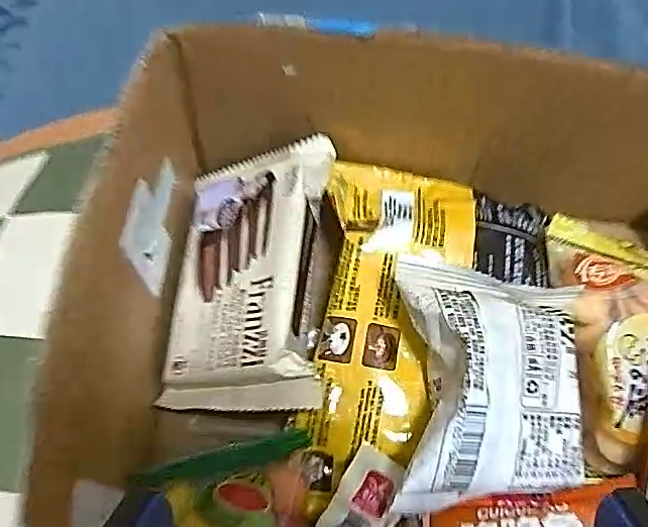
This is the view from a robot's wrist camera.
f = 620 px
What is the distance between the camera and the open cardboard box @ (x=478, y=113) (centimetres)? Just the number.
25.4

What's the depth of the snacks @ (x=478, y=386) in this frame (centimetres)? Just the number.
19.7

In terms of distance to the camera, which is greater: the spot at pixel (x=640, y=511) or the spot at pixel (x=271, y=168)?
spot at pixel (x=271, y=168)

